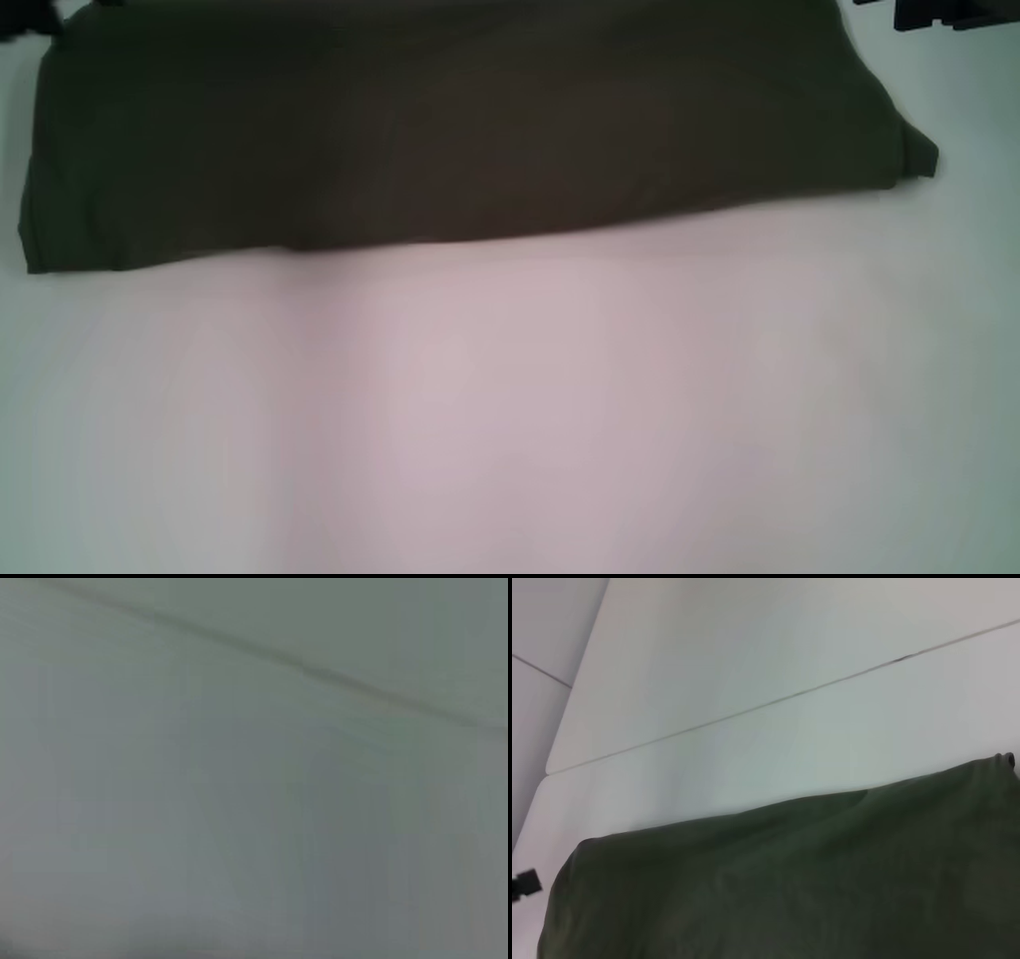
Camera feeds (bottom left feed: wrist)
Operator: Looking at this photo, is the spot at column 57, row 787 farther from the camera than the spot at column 420, row 797? Answer yes or no.
Robot: no
Operator: Which of these two is further from the camera: the spot at column 458, row 918, the spot at column 17, row 855?
Robot: the spot at column 458, row 918
Operator: So how far is the spot at column 420, row 797 from the spot at column 17, row 855? Roughly is fine.
Robot: 150 mm
Operator: If I'm looking through this camera, how far away is the spot at column 445, row 896? Roughly is fine.
Robot: 365 mm
Operator: Please compute the straight-line distance between the spot at column 412, row 787 and the spot at column 458, row 918. Roughly is fine.
Robot: 48 mm
